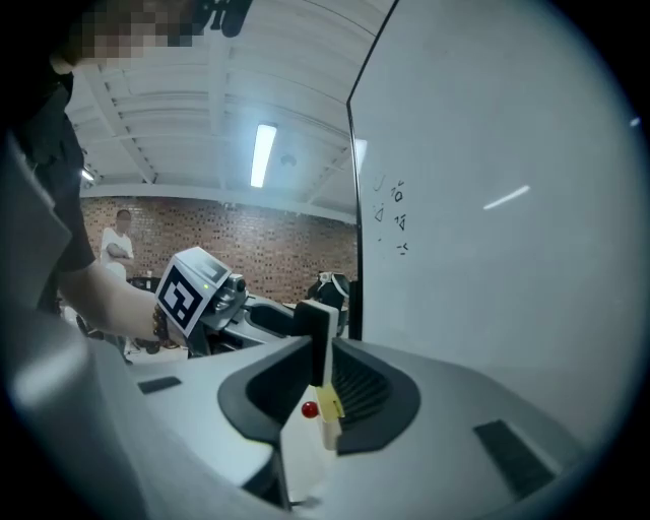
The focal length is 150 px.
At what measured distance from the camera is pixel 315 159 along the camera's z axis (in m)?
2.184

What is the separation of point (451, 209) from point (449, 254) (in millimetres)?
44

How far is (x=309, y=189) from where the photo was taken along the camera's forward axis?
9.654 ft

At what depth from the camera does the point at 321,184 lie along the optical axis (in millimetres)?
2631

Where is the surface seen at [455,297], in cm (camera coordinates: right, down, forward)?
(12.2, 3.7, 11.5)

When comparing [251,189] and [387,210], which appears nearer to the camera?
[387,210]

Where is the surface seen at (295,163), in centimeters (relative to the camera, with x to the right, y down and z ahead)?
(-37.5, -120.6, 175.6)

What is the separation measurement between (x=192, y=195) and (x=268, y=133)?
2076 mm

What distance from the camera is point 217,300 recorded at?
6.07 inches

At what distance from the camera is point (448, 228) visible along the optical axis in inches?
4.94

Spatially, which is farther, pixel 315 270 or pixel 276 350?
pixel 315 270

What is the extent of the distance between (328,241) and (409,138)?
3.205 meters

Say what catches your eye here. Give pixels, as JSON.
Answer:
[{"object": "eraser", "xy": [315, 324]}]

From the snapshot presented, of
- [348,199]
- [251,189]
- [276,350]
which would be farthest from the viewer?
[348,199]

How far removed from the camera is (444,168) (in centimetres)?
12.2

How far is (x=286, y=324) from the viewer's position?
0.701ft

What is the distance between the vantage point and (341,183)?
270.4 centimetres

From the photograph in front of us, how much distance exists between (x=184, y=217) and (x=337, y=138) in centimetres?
280.4
